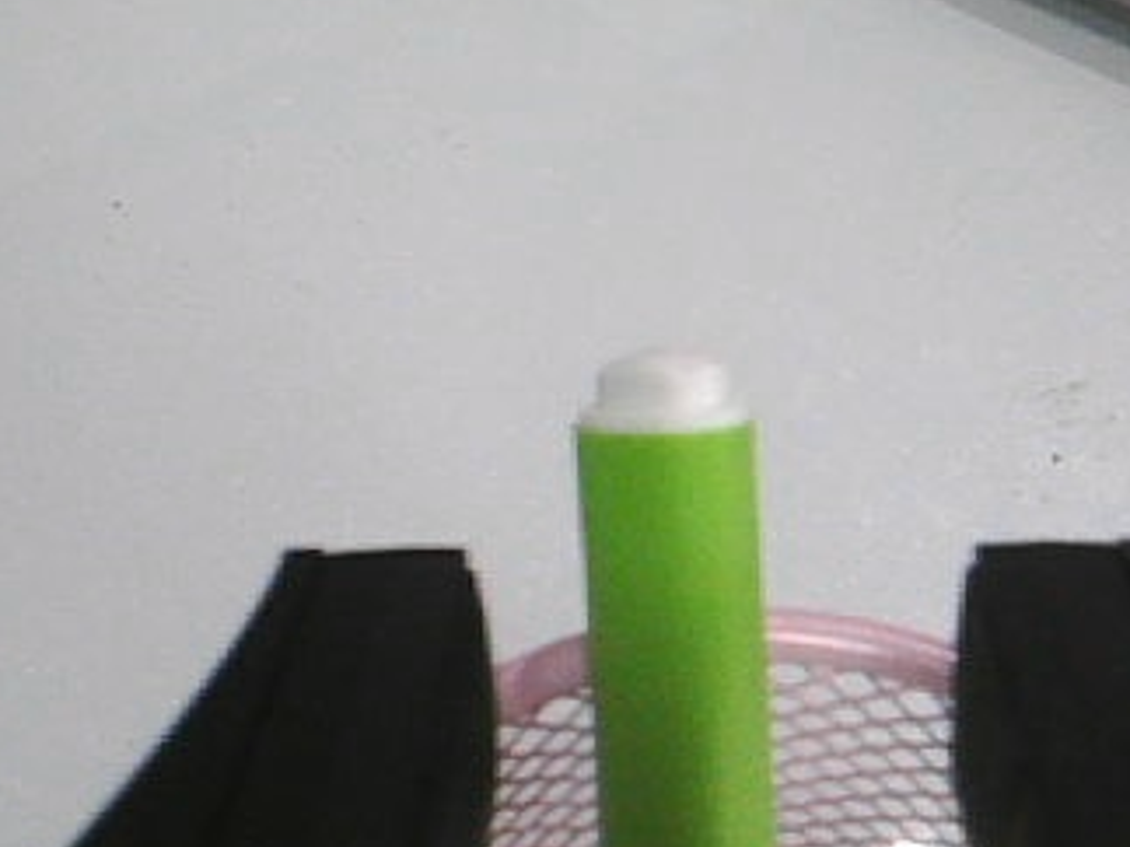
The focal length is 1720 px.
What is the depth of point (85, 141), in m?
0.365
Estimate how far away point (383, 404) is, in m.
0.310
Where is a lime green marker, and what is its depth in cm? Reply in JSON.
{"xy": [666, 442], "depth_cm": 10.6}
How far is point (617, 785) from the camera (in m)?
0.112
